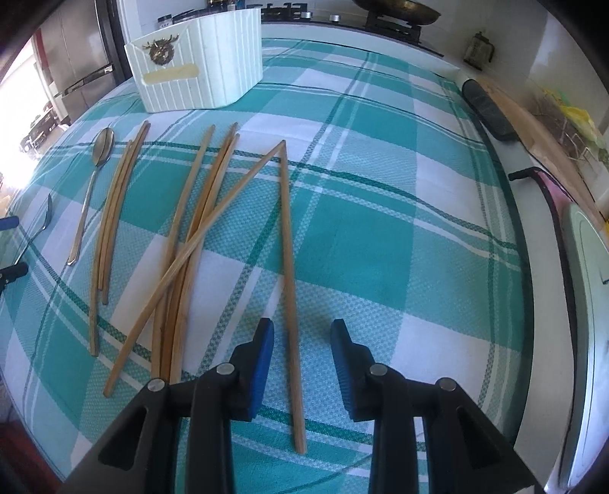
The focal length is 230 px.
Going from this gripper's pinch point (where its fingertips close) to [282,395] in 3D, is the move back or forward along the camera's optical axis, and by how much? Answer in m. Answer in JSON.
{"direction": "back", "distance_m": 0.018}

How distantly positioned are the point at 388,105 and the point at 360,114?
6.5 centimetres

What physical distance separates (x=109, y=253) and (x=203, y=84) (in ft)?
0.686

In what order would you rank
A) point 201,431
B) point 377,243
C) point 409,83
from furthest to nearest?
point 409,83 > point 377,243 > point 201,431

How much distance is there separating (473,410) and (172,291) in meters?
0.160

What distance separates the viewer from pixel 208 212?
0.154 meters

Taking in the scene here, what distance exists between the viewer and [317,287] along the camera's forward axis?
0.138 metres

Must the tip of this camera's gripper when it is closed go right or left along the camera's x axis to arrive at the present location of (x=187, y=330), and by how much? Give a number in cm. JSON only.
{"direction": "left", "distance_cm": 6.8}

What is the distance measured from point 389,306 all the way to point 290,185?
112 mm

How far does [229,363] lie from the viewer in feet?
0.248

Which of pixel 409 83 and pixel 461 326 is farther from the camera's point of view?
pixel 409 83

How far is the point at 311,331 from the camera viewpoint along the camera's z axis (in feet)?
0.416

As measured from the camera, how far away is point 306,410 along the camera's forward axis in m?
0.107

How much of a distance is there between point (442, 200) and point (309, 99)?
197mm

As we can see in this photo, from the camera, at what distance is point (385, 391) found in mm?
62

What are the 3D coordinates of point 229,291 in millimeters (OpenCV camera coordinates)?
(-42, 17, 135)

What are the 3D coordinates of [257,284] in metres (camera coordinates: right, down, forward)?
(-0.026, 0.013, 0.138)

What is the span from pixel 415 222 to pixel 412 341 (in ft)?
0.289

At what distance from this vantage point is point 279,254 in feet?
0.480

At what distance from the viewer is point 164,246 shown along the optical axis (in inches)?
5.74

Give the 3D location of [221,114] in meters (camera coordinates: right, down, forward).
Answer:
(-0.092, -0.172, 0.220)

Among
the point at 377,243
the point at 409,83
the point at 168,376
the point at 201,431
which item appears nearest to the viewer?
the point at 201,431

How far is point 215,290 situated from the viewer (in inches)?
5.30

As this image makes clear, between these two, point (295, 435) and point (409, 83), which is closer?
point (295, 435)

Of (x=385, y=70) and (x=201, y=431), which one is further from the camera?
(x=385, y=70)

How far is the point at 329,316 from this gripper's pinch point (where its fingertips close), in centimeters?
1.6

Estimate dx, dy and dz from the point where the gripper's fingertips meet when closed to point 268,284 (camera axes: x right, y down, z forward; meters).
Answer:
(-0.020, -0.023, 0.008)
